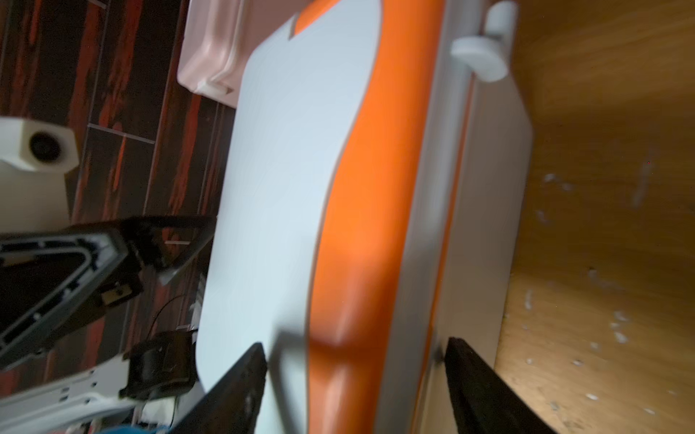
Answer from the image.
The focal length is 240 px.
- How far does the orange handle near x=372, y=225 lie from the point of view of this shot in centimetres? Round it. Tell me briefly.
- The estimated depth of the orange handle near x=372, y=225 from the camera is 7 cm.
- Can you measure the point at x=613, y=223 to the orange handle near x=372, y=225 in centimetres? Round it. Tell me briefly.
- From the point at x=613, y=223 to the orange handle near x=372, y=225 it is 16 cm.
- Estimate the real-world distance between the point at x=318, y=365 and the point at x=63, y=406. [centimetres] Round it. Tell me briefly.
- Taking depth into account, the point at x=318, y=365 and the point at x=63, y=406 are 48 cm apart.
